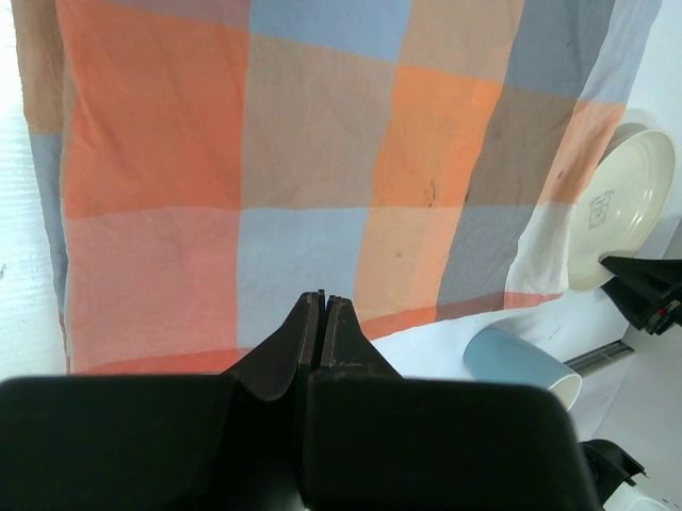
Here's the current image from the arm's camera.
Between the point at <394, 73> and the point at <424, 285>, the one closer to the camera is the point at <394, 73>.
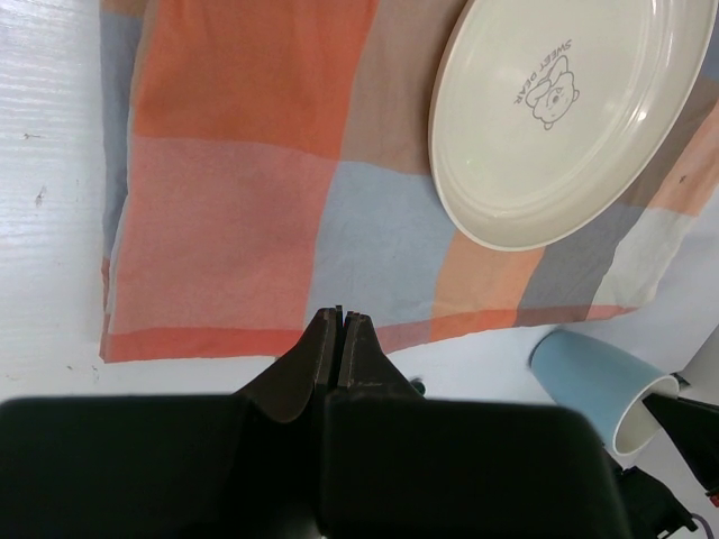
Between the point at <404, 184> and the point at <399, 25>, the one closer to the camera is the point at <399, 25>.
